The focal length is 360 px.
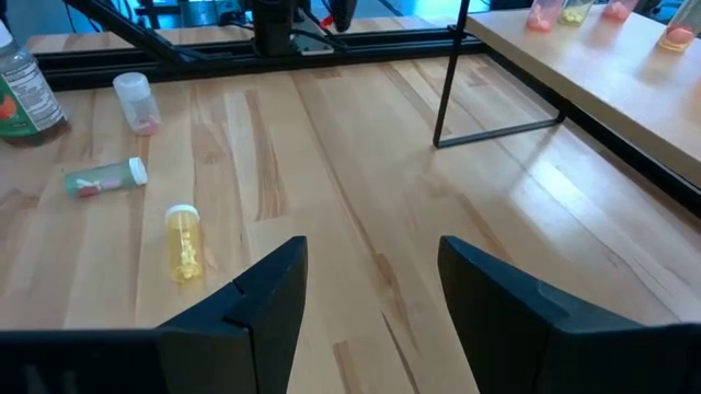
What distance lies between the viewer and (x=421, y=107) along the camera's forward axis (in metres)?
0.482

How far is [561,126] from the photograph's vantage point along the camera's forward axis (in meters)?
0.472

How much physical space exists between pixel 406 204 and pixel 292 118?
7.37 inches

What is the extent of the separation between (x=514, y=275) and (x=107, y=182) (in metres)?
0.366

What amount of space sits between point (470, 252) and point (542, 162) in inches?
15.04

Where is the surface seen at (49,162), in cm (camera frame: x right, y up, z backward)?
(-30.5, 3.1, -36.0)

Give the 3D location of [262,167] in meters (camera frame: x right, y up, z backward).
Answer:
(-0.091, 0.026, -0.376)

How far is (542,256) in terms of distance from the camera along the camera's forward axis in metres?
0.318

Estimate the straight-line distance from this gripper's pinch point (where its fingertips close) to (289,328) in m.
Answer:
0.039

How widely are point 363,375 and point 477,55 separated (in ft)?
1.857

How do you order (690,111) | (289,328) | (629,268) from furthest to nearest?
(629,268) → (690,111) → (289,328)

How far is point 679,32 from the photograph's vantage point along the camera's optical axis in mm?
298

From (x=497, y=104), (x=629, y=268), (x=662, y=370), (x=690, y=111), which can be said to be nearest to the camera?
(x=662, y=370)

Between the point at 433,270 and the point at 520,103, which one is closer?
the point at 433,270

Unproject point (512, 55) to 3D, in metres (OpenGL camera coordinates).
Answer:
(0.134, 0.113, -0.289)

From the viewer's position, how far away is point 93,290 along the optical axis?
0.267m

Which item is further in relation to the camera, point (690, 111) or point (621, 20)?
point (621, 20)

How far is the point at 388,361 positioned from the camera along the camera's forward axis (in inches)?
9.64

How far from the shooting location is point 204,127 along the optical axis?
0.419 meters

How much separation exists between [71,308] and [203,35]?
19.10 inches

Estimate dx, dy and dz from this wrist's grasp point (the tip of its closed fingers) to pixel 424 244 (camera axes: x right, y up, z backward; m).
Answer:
(0.058, -0.028, -0.210)

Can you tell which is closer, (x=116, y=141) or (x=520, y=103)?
(x=116, y=141)

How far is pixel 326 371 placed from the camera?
238mm

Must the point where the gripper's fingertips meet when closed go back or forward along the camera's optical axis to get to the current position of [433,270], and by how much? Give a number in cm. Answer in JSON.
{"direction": "forward", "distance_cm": 19.1}

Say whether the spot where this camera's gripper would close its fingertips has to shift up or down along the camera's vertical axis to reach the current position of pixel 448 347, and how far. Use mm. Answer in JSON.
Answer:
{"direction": "down", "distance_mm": 93}

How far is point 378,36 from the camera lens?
591mm

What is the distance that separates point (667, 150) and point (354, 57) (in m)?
0.433
